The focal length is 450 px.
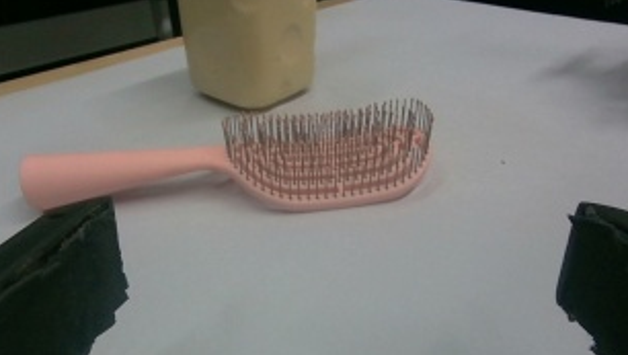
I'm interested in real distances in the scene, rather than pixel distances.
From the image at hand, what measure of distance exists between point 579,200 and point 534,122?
98 mm

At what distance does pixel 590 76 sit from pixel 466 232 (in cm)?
27.8

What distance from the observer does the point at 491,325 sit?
180 mm

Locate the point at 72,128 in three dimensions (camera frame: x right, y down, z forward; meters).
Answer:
(-0.176, -0.036, 0.319)

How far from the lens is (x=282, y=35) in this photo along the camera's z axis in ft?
1.053

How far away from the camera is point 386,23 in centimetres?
56.3

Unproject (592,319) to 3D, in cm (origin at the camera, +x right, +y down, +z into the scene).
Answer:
(5.2, 2.7, 8.4)

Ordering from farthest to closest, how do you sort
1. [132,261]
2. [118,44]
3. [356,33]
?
[118,44] → [356,33] → [132,261]

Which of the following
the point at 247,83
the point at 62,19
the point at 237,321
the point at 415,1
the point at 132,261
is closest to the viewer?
the point at 237,321

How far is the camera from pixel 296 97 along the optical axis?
14.53 inches

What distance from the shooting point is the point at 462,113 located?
0.347m

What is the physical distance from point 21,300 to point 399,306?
6.01 inches

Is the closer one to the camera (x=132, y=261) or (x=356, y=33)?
(x=132, y=261)

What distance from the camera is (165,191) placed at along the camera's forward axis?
254 mm

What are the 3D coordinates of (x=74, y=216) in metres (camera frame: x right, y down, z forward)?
(-0.044, 0.007, 0.080)

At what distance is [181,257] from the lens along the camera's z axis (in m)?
0.208

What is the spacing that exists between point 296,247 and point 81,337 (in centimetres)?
14.6

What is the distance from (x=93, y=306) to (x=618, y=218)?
9.6cm

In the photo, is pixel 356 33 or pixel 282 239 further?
pixel 356 33

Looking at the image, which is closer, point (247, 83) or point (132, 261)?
point (132, 261)

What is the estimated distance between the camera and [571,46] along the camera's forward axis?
0.487 meters

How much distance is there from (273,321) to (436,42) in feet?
1.341

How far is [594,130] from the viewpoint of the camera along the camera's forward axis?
1.064ft
